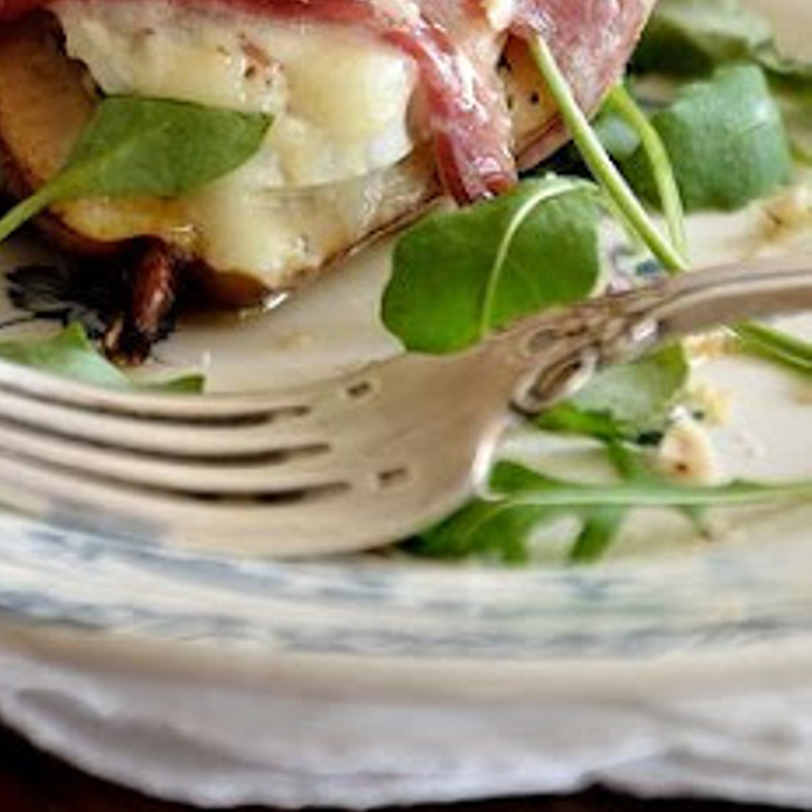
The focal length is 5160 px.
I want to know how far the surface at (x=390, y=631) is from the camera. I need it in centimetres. Estimated at 40.8 cm.
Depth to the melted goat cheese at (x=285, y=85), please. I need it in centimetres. About 46.5 cm from the camera.
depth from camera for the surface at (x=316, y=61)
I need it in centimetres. Roughly 46.5 cm from the viewpoint.
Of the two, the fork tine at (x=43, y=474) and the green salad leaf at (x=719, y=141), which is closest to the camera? The fork tine is closer.
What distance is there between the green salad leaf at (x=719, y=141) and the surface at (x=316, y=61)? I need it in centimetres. ~5.5 cm
